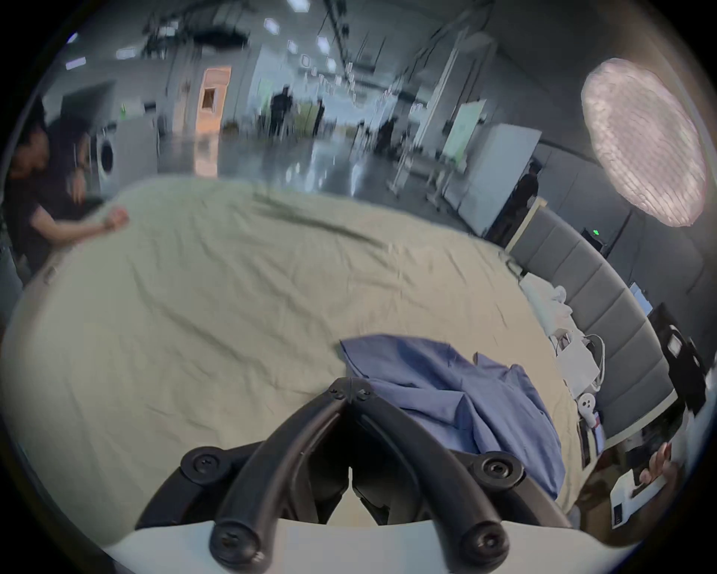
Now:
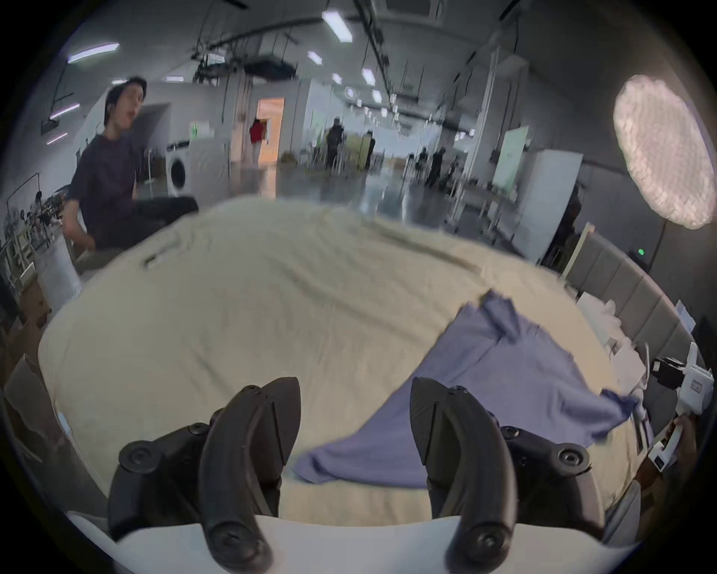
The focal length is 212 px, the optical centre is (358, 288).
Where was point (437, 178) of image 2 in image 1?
[387, 146]
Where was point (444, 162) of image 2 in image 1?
[395, 131]
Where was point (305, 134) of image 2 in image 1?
[250, 103]
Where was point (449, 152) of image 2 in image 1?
[401, 121]
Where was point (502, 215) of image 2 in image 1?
[450, 184]
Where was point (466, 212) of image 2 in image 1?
[411, 179]
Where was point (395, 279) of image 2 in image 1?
[249, 270]
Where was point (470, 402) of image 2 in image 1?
on the gripper
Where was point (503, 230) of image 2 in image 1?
[450, 198]
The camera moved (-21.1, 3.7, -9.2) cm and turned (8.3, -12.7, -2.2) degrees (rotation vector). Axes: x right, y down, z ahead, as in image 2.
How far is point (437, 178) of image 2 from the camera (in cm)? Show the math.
Same point in image 1: (387, 146)
Lens distortion: too large to triangulate
Depth by eye ≈ 582.8 cm
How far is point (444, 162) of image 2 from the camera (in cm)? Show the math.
Same point in image 1: (395, 131)
Lens distortion: too large to triangulate
Depth by eye ≈ 555.8 cm
